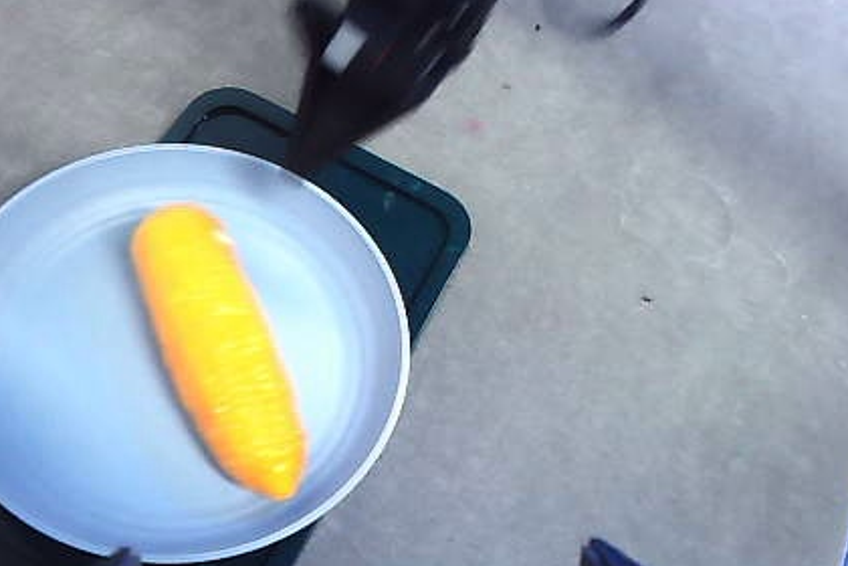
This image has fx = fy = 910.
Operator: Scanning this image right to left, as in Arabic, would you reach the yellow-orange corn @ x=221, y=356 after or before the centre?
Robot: after
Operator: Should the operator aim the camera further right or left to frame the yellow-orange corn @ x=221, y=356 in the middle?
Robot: left
